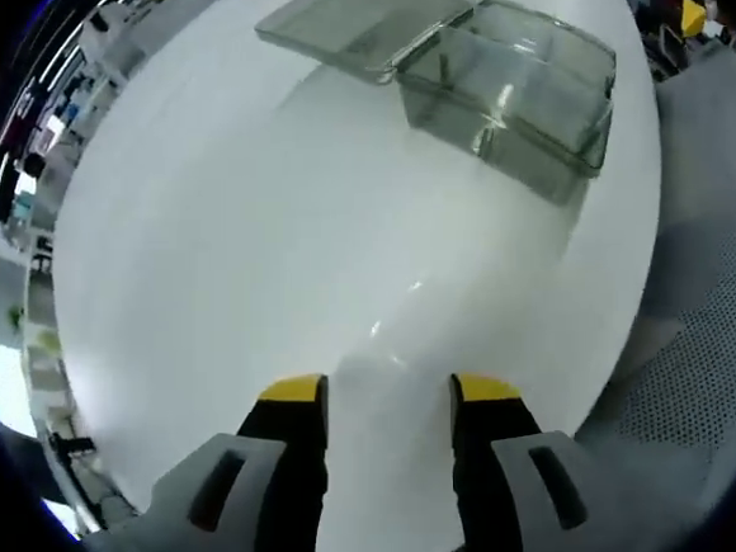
Which object, the surface at 586,348 or the surface at 485,93, has more distance to the camera?

The surface at 485,93.

Identify whichever of the surface at 178,322 and the surface at 308,406 lies farther from the camera.

The surface at 178,322.

Find the depth of the surface at 470,308.

0.132 m.

Camera distance of the surface at 298,179?

0.168 m.

